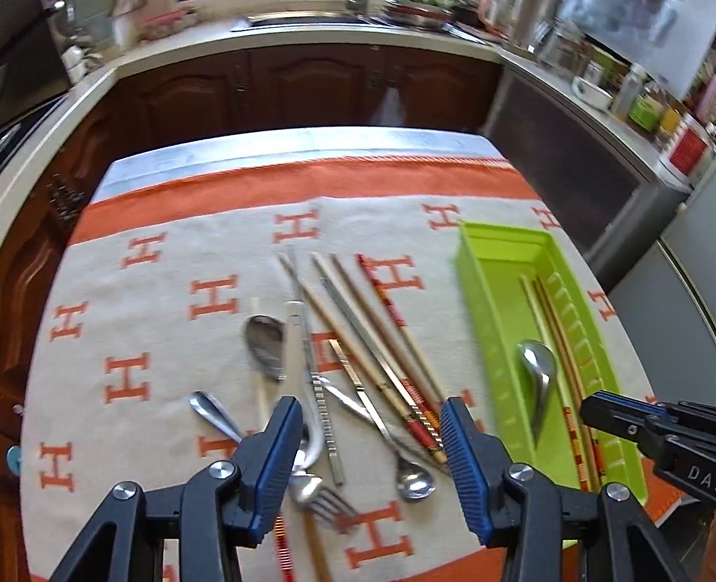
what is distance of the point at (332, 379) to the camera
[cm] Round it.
26 centimeters, roughly.
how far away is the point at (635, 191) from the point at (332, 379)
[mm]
approx 722 millimeters
